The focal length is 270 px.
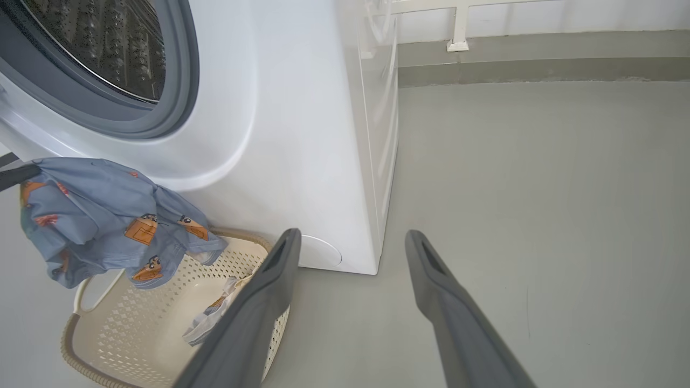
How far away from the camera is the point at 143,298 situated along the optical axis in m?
0.453

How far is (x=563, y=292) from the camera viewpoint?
39.5 cm

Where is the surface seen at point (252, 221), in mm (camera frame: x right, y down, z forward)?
(-140, 44, 394)

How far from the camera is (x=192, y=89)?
0.873 feet

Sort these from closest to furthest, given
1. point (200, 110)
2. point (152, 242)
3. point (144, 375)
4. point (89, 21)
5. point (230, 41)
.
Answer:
1. point (230, 41)
2. point (200, 110)
3. point (152, 242)
4. point (144, 375)
5. point (89, 21)

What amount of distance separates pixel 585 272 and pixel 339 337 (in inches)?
15.82

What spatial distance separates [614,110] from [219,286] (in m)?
1.035

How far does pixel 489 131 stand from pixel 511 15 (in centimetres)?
51.1

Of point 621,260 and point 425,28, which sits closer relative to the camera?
point 621,260

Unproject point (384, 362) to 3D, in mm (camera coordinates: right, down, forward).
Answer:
(54, 243, 374)

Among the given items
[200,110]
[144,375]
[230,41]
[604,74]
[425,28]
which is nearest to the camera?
[230,41]

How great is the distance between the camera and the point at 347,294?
45.2 centimetres

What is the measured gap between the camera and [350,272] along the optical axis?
0.474 m

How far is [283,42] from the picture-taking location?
0.195 m

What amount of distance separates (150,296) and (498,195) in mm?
696

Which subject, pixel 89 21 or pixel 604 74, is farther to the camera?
pixel 604 74

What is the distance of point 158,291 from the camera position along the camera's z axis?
477mm

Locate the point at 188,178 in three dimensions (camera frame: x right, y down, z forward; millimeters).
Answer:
(-223, -20, 370)

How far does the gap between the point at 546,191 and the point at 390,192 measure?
0.311 meters

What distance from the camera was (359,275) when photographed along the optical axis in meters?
0.472

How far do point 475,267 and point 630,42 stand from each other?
0.928 meters

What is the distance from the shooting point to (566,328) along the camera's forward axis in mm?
362
